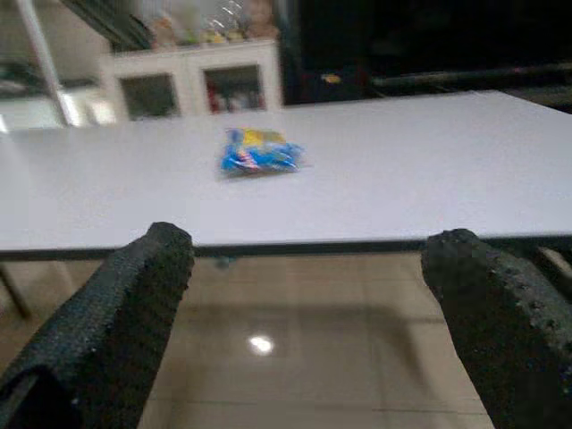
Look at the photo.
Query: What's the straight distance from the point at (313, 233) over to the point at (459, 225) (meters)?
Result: It comes to 0.132 m.
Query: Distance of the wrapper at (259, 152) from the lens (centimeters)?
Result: Its depth is about 48.1 cm.
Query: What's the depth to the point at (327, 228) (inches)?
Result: It's about 13.5 in away.
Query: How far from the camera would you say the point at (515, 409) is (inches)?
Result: The depth is 2.7 in.
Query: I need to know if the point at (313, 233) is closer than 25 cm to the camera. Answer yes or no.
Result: no
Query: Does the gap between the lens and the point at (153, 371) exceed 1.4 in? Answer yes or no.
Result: yes
